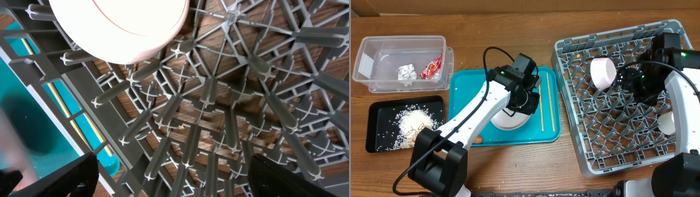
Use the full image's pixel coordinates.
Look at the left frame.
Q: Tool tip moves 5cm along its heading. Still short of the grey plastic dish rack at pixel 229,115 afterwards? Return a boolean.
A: true
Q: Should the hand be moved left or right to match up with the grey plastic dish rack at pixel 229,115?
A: right
